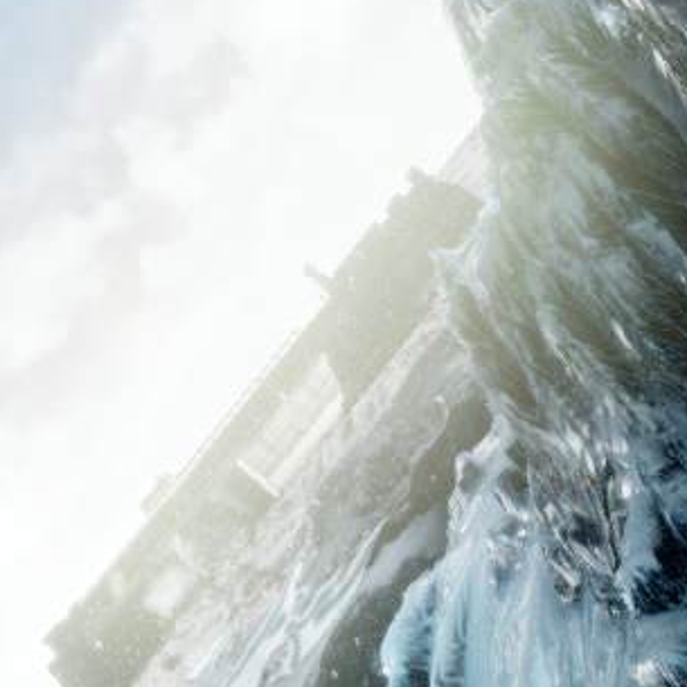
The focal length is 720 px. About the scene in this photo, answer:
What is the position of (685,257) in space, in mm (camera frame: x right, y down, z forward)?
(1939, -527, 4643)

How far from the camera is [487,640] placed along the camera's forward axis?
27.8ft

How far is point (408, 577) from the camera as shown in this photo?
12.6 m

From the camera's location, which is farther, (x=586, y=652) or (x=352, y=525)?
(x=352, y=525)

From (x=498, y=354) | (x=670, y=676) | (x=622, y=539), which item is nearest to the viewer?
(x=670, y=676)

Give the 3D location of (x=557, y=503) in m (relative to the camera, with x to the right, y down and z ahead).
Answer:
(1.68, 1.29, 6.49)

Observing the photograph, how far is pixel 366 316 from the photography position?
37.9m

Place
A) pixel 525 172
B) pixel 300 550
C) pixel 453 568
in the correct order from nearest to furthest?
pixel 525 172 → pixel 453 568 → pixel 300 550

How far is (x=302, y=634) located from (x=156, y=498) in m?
24.9

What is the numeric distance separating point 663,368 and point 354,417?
29.0 meters

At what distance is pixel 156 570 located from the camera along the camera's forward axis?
3621 centimetres

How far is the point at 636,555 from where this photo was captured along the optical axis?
15.4 ft

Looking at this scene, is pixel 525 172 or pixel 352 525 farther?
pixel 352 525

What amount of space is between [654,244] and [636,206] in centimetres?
27

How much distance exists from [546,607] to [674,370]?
3355mm

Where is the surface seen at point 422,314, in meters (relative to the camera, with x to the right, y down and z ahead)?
(3.66, -1.64, 38.12)

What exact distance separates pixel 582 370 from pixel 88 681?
1461 inches

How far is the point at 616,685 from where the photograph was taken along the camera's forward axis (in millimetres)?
6081

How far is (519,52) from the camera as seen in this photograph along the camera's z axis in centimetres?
614

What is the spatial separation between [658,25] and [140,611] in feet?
121

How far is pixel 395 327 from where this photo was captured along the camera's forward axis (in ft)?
124

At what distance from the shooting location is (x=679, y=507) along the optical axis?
15.4ft

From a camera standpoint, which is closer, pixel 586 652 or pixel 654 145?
pixel 654 145
